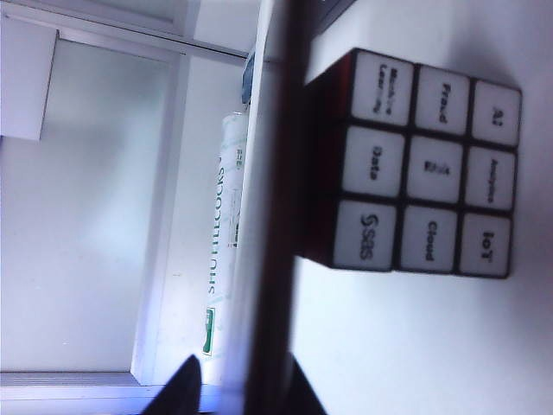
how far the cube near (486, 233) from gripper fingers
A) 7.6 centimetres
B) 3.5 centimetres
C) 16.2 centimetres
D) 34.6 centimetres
A) 7.6 centimetres
